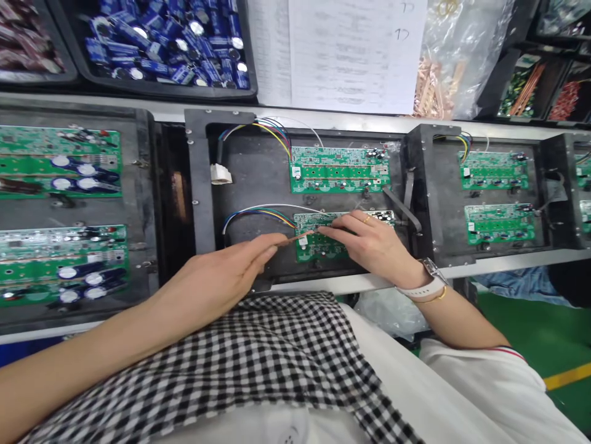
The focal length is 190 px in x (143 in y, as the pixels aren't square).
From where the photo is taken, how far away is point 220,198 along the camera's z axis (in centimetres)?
29.6

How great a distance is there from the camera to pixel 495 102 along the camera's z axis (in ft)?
0.898

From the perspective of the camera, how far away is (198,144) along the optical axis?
25.0cm

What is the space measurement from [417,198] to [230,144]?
0.973 feet

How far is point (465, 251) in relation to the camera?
295 mm

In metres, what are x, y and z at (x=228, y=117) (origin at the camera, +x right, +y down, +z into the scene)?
(-0.077, -0.166, 0.251)

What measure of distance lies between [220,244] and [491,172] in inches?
19.53

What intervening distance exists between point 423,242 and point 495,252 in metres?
0.169

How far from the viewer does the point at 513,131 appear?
296 mm

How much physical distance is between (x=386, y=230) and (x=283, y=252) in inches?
6.01

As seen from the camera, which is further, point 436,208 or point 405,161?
point 405,161

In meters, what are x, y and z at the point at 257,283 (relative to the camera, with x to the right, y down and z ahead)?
(-0.043, 0.099, 0.250)

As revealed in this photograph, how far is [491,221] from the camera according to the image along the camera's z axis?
0.299 metres

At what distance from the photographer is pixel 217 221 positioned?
295 mm

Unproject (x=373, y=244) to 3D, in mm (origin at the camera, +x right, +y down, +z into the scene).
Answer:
(87, 33, 203)

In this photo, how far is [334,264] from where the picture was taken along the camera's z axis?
288 millimetres

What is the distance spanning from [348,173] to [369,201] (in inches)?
2.72

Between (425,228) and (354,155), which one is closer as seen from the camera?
(425,228)

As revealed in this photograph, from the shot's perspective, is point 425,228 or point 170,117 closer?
point 425,228

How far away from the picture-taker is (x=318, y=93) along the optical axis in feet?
1.026

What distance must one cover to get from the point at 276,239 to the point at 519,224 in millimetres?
465
